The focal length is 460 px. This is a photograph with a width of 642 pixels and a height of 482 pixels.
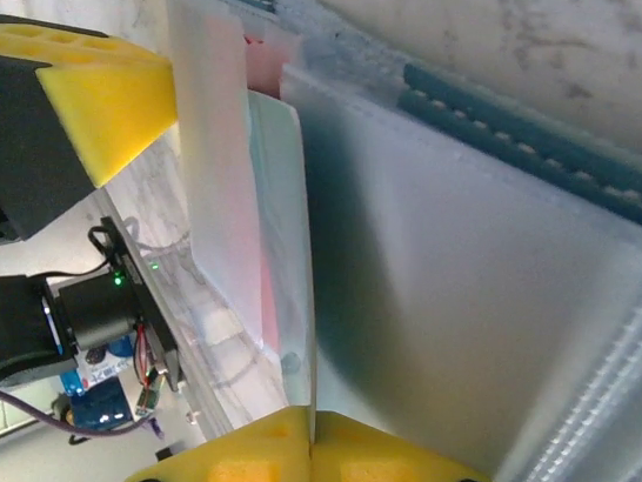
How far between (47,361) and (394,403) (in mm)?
376

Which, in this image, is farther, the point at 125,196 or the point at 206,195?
the point at 125,196

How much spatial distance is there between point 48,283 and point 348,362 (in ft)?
1.273

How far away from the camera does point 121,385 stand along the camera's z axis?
0.778 m

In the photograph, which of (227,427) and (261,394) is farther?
(227,427)

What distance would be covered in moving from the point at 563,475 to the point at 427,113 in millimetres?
54

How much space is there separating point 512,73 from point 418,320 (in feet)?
0.130

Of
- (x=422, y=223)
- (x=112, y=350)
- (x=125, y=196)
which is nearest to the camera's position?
(x=422, y=223)

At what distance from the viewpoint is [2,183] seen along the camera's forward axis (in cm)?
13.4

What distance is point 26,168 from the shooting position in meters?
0.132

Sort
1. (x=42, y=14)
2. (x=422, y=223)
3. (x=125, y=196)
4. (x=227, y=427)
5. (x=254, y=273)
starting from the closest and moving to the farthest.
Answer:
(x=422, y=223), (x=254, y=273), (x=227, y=427), (x=125, y=196), (x=42, y=14)

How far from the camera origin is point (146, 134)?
0.462ft

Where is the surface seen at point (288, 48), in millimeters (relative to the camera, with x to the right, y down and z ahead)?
(-6, -35, 85)

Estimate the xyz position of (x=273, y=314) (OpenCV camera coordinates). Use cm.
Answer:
(-1.3, 1.9, 12.1)

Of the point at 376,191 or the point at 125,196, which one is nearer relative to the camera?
the point at 376,191

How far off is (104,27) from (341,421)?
22.9 centimetres

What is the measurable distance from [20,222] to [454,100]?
138mm

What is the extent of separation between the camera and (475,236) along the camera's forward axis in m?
0.061

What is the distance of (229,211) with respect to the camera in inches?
5.03

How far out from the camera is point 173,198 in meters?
0.214

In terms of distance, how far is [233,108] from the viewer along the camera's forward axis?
106 mm

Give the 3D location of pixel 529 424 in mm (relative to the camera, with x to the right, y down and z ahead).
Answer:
(29, 25, 64)

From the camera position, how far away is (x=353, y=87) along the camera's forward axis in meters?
0.074
